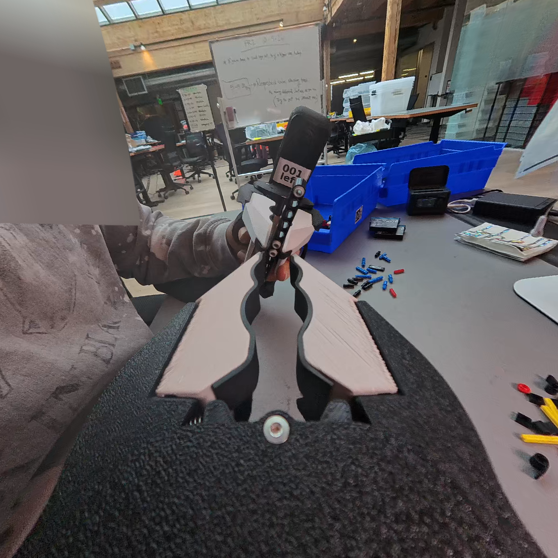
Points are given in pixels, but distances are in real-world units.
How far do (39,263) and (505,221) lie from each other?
2.275ft

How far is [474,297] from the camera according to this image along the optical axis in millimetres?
296

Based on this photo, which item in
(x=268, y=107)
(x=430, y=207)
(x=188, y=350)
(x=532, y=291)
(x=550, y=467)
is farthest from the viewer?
(x=268, y=107)

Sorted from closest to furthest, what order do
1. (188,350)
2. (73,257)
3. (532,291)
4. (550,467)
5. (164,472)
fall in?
(164,472), (188,350), (550,467), (73,257), (532,291)

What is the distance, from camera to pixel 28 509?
17.0 cm

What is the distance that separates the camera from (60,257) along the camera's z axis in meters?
0.229

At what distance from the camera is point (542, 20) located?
10.408 feet

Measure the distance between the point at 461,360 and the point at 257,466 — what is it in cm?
26.3

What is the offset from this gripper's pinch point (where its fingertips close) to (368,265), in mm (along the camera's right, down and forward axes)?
(149, -9, 238)

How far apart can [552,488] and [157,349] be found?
0.831ft

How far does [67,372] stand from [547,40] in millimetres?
5846

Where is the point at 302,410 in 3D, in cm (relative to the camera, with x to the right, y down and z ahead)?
(2.1, 11.9, 21.2)

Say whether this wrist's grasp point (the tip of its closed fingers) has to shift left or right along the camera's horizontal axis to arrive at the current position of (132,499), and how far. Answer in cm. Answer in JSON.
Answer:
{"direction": "left", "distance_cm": 2.6}

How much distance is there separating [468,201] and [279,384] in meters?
0.575

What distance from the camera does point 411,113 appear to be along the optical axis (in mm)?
2647

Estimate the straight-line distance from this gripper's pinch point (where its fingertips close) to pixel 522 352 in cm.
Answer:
26.3

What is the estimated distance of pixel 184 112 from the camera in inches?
79.28

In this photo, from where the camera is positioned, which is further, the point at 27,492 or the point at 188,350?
the point at 27,492

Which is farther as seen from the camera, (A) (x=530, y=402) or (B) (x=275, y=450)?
(A) (x=530, y=402)

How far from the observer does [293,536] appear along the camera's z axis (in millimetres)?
38

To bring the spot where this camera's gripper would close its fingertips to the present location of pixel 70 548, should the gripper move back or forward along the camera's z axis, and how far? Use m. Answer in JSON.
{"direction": "back", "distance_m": 0.116}

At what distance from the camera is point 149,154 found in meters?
4.012

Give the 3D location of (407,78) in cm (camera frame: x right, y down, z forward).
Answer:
(190.2, -296.5, 345.4)

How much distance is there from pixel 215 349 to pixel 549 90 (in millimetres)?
5684

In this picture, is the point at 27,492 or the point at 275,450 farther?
the point at 27,492

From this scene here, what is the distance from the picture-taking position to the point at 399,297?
31.7 cm

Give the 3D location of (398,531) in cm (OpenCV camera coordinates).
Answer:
(2.0, 4.2, 3.9)
